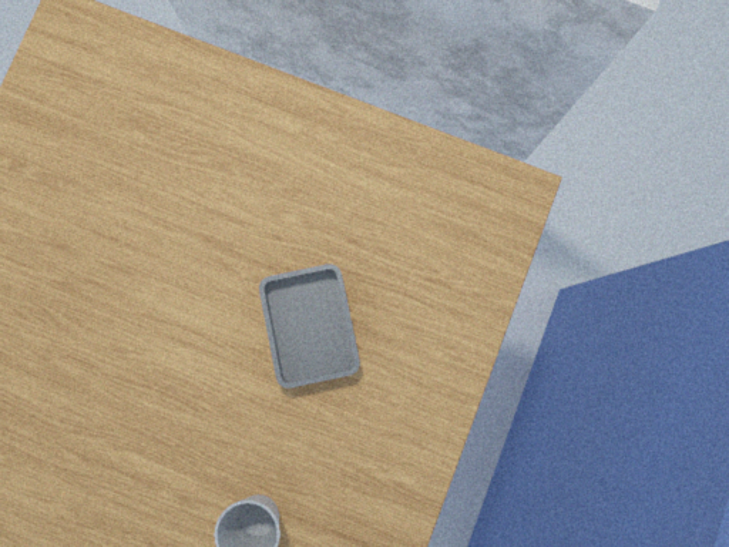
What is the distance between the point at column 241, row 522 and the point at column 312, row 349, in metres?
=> 0.24 m
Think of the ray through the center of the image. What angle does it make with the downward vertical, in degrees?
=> 6°
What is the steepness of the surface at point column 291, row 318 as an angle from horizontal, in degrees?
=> 0°
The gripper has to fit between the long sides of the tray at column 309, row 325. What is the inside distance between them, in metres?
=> 0.10 m
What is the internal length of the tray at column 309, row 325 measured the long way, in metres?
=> 0.14 m
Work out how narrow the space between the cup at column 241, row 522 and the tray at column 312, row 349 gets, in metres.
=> 0.14 m
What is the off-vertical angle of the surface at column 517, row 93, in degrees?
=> 0°
